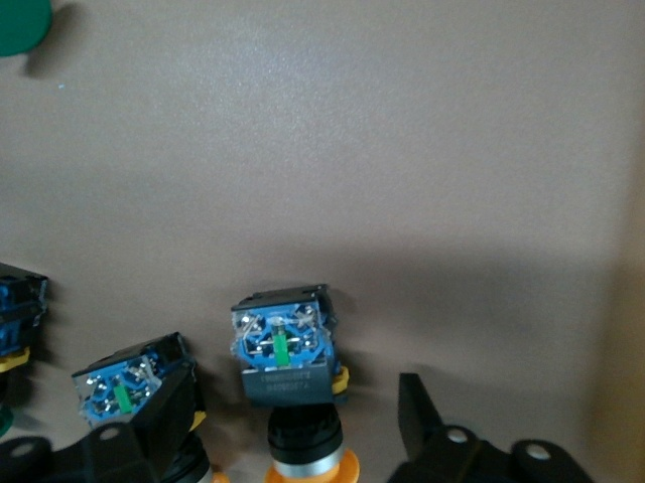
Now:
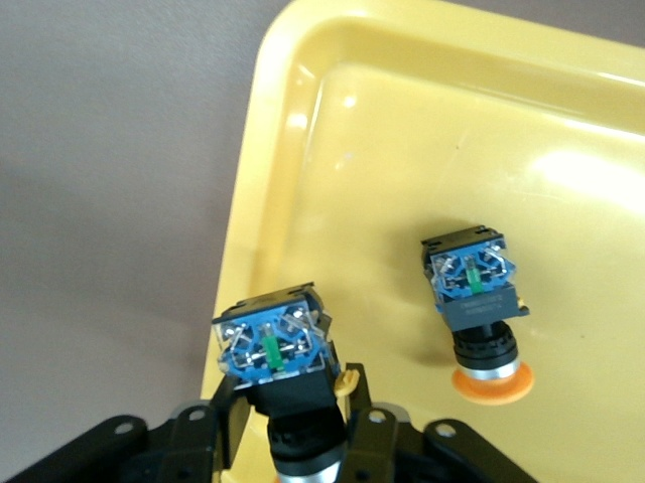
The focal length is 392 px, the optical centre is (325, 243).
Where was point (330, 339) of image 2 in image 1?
moved
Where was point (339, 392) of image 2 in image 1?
moved
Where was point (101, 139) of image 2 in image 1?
[466, 136]
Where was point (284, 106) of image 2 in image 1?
out of view
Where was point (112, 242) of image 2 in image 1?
[478, 274]
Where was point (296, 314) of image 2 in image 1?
moved
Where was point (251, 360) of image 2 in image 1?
moved
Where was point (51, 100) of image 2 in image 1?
[399, 97]
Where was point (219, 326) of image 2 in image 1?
moved
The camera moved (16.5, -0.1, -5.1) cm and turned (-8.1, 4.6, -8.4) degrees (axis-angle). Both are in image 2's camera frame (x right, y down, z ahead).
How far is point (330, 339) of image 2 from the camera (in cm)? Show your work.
Match in image 1: it moved, so can't triangulate
Depth ≈ 14.6 cm
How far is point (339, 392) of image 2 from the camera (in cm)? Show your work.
Match in image 1: it moved, so can't triangulate
Depth ≈ 13.5 cm
